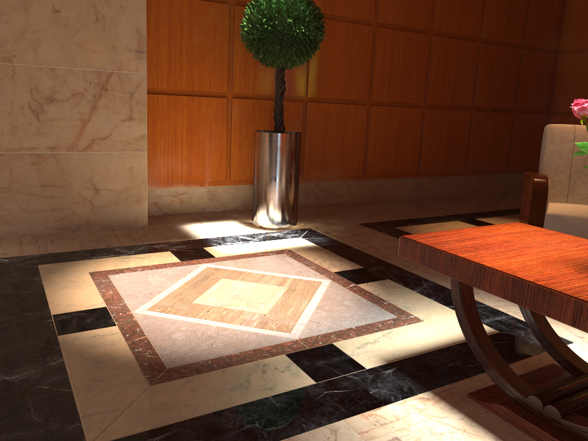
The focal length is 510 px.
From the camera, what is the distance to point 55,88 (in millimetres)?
3581

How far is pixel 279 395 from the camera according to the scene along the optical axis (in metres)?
1.80

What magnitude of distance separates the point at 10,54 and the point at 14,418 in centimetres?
265

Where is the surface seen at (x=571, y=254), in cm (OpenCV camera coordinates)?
(100, 20, 183)

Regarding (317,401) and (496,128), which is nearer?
(317,401)

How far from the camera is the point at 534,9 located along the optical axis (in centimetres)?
643

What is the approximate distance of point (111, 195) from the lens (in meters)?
3.91

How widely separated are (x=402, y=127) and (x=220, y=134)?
2169 mm

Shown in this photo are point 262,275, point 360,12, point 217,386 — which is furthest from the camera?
point 360,12

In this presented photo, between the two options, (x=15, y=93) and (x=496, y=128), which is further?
(x=496, y=128)

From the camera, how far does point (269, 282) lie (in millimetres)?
2947

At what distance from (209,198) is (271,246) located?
1.25 m

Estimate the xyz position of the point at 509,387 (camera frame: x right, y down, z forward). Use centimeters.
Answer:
(74, 65, 176)

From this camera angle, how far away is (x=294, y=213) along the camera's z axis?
431 centimetres

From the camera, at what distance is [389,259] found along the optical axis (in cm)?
350

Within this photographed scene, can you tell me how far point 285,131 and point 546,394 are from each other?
10.4 ft

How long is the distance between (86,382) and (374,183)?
14.0 ft

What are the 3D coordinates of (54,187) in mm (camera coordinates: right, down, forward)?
(-1741, -92, 3695)

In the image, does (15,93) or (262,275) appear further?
(15,93)

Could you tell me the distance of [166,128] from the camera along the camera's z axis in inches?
171

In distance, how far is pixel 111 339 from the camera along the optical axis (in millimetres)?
2165

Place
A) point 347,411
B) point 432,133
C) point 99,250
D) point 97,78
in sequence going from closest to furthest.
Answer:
point 347,411 → point 99,250 → point 97,78 → point 432,133

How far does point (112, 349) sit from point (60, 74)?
2.31 m
